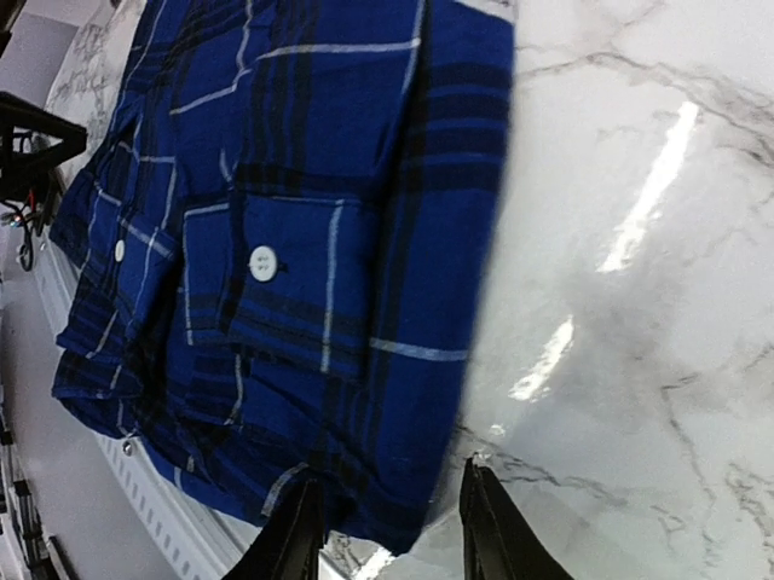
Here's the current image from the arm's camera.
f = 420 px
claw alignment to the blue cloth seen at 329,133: 16 millimeters to the left; 76 millimeters up
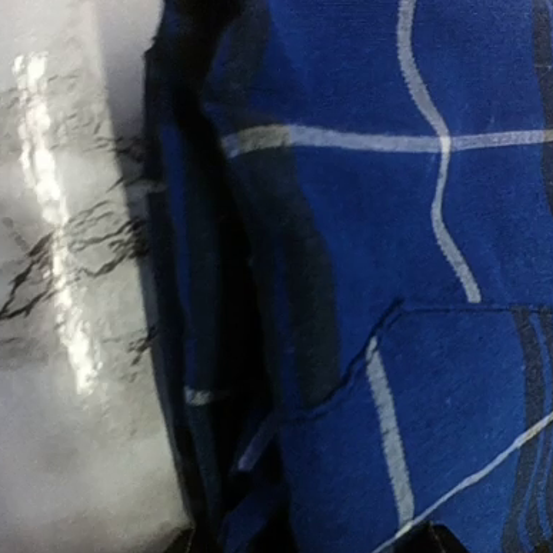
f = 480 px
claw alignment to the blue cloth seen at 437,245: 21 millimeters to the right; 63 millimeters up
